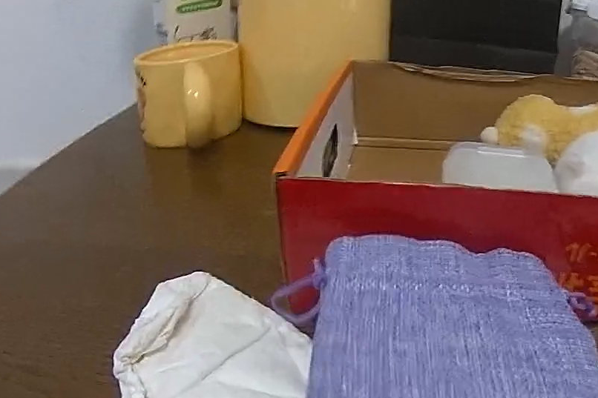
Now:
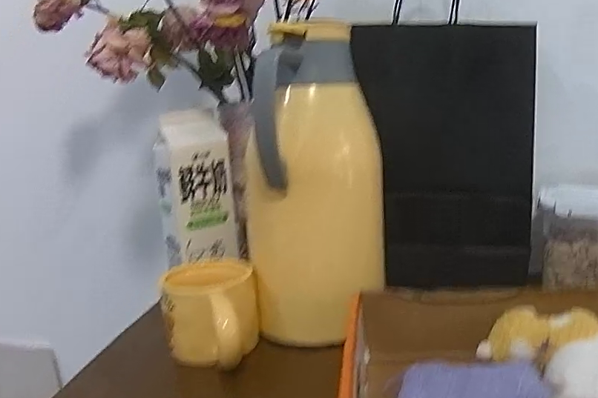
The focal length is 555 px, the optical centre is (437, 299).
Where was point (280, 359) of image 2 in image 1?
[262, 142]
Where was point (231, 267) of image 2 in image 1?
[215, 45]
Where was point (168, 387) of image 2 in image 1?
[130, 169]
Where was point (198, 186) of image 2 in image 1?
out of view
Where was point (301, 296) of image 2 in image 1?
[289, 72]
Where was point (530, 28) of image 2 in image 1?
out of view
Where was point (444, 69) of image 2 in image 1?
out of view
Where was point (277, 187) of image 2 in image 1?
out of view
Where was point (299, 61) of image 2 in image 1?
out of view
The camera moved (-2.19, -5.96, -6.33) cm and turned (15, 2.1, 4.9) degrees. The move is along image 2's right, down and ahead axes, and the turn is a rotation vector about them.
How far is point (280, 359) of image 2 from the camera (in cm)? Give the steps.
In image 1: (262, 142)
Lens distortion: too large to triangulate
Estimated depth ≈ 50.7 cm
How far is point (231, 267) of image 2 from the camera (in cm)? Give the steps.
In image 1: (215, 45)
Lens distortion: too large to triangulate
Estimated depth ≈ 53.1 cm
